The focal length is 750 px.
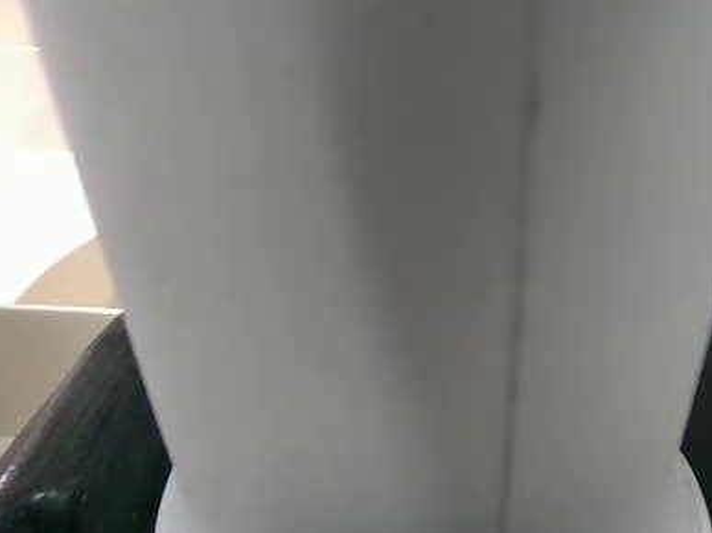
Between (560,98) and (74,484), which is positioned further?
(74,484)

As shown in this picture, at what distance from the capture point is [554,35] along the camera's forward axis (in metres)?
0.040

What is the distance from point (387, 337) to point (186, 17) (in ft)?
0.079

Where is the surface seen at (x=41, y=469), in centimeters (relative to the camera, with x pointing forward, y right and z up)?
(6.5, -2.6, -1.7)

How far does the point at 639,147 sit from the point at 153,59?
0.098 ft

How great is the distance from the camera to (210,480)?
2.42 inches

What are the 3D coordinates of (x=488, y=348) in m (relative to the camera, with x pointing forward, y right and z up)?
(0.052, 0.009, -0.006)

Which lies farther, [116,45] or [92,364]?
[92,364]

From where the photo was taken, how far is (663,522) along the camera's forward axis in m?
0.065

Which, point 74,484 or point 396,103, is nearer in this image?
point 396,103

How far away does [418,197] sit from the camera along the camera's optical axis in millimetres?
45

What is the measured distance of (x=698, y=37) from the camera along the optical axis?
42mm

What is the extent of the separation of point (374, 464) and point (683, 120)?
3.3 centimetres

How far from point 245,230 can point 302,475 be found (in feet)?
0.066

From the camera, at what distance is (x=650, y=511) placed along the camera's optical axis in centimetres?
6.3

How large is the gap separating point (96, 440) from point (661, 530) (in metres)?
0.050

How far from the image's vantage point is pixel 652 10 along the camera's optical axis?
40 millimetres

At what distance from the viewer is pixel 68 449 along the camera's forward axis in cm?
6.6

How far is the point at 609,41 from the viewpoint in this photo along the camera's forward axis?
0.041 m

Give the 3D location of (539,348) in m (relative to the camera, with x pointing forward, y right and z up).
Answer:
(0.052, 0.013, -0.006)
